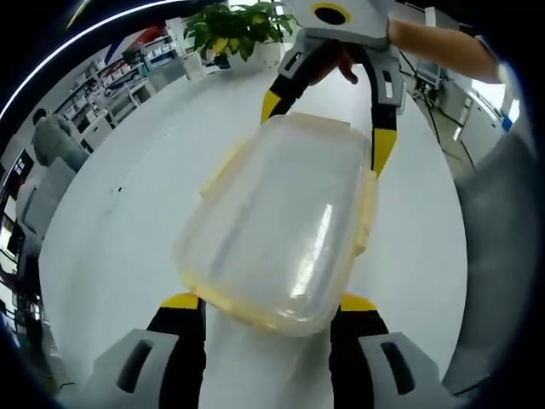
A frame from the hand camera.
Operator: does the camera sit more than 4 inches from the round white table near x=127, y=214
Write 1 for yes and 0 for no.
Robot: 1
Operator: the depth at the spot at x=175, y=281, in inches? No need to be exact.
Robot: roughly 7 inches
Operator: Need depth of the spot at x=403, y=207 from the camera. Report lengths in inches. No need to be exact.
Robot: roughly 7 inches
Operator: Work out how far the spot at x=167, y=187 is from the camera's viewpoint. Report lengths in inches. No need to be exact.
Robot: roughly 10 inches
